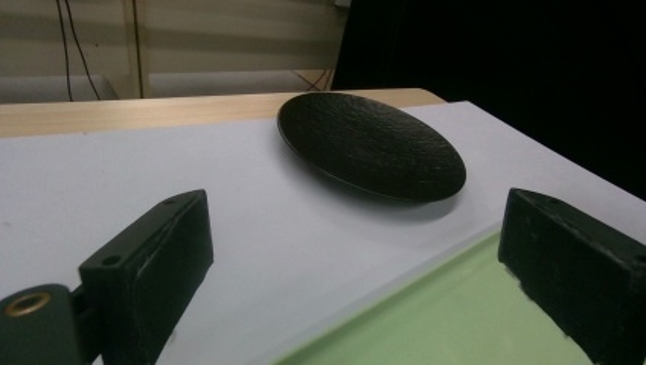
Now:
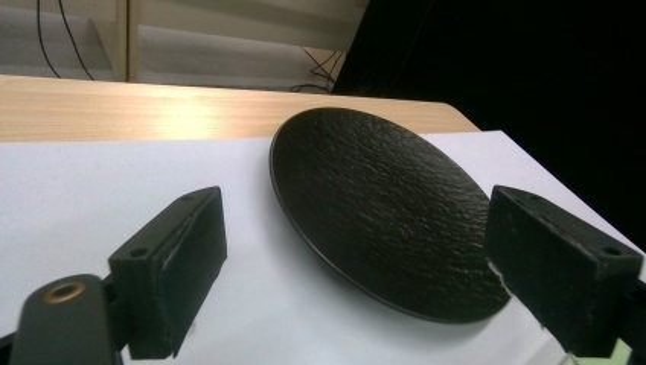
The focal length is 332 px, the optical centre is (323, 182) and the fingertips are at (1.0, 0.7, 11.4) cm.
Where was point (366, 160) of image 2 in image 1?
[348, 125]
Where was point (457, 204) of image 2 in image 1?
[421, 146]
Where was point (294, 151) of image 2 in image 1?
[294, 120]
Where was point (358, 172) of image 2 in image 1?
[343, 132]
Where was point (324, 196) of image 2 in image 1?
[318, 145]
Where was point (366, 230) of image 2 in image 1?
[350, 163]
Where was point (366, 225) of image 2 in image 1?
[350, 160]
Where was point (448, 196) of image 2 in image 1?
[414, 142]
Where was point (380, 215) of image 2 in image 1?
[360, 155]
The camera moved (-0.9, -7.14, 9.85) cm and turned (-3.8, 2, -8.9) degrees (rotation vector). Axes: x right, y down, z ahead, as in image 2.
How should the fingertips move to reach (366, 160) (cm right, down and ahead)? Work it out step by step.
In image 1: (348, 125)
Lens distortion: small
Corrected for the turn = (348, 125) rotated by (3.8, -2, 8.9) degrees = (347, 106)
Disparity in y = 106 − 160 = -54 px
Pixels from centre = 106 − 182 = -76 px
Depth = (focal length × move down − pixels from centre × move ahead) / disparity = (332 × (-7.14) − (-76) × 9.85) / (-54) = (-2370.48 − (-748.6)) / (-54) = -1621.88 / (-54) = 30.0 cm
Right of the camera = (x − centre x) × depth / focal length = (366 − 323) × 30.0 / 332 = 3.9 cm
Down from the camera = (y − centre y) × depth / focal length = (160 − 182) × 30.0 / 332 = -2.0 cm
Offset = (right, down, depth) − fingertips = (3.9, -2.0, 30.0) − (1.0, 0.7, 11.4) = (2.9, -2.7, 18.6) cm
Between the fingers? no
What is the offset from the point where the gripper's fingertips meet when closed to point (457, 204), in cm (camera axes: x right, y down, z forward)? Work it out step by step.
In image 1: (421, 146)
Lens distortion: small
Corrected for the turn = (421, 146) rotated by (3.8, -2, 8.9) degrees = (415, 139)
Disparity in y = 139 − 204 = -65 px
Pixels from centre = 139 − 182 = -43 px
Depth = (focal length × move down − pixels from centre × move ahead) / disparity = (332 × (-7.14) − (-43) × 9.85) / (-65) = (-2370.48 − (-423.55)) / (-65) = -1946.93 / (-65) = 30.0 cm
Right of the camera = (x − centre x) × depth / focal length = (457 − 323) × 30.0 / 332 = 12.1 cm
Down from the camera = (y − centre y) × depth / focal length = (204 − 182) × 30.0 / 332 = 2.0 cm
Offset = (right, down, depth) − fingertips = (12.1, 2.0, 30.0) − (1.0, 0.7, 11.4) = (11.1, 1.3, 18.6) cm
Between the fingers? no
